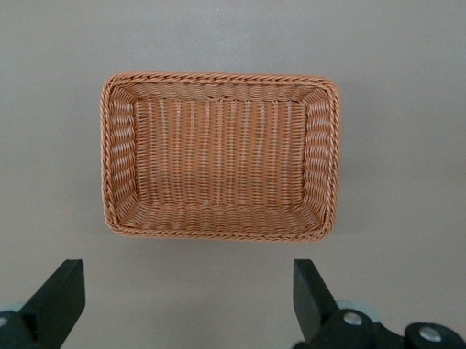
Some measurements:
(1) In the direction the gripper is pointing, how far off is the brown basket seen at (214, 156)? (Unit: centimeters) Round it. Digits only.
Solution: 41
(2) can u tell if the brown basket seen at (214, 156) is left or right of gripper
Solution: right
